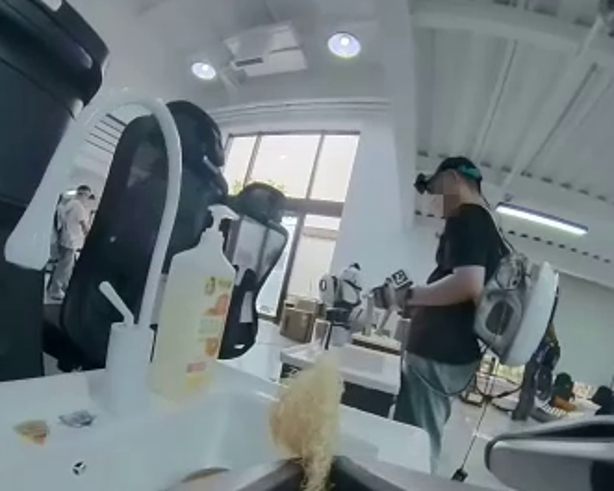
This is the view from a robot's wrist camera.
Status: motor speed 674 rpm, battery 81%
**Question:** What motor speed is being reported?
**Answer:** 674 rpm

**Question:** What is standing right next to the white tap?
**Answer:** A clear pump bottle of yellowish liquid is next to the tap.

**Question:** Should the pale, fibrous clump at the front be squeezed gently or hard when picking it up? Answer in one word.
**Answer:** Gently

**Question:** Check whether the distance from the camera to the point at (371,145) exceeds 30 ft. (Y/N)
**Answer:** N

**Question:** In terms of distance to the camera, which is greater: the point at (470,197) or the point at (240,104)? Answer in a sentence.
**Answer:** It's the point at (240,104).

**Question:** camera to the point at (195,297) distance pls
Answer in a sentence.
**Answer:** It's about 1.3 ft away.

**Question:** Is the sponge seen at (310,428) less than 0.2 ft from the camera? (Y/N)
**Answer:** N

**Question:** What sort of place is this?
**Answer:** A bright indoor room with sinks

